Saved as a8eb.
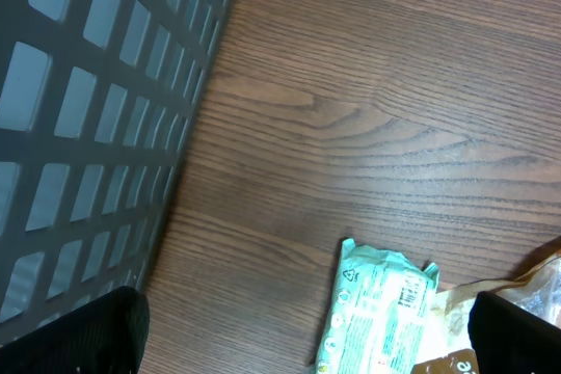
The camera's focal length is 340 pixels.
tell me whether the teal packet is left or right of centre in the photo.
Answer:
right
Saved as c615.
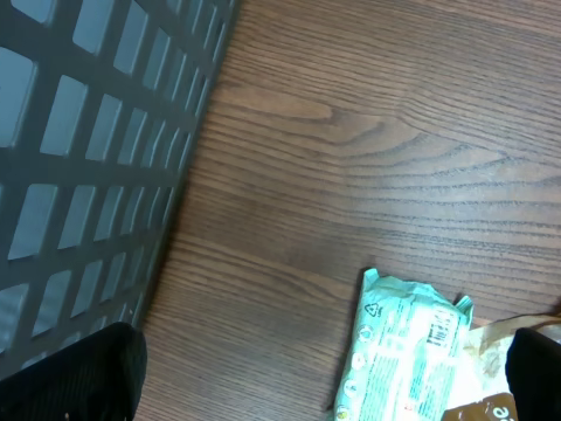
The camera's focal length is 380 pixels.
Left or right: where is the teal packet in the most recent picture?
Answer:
right
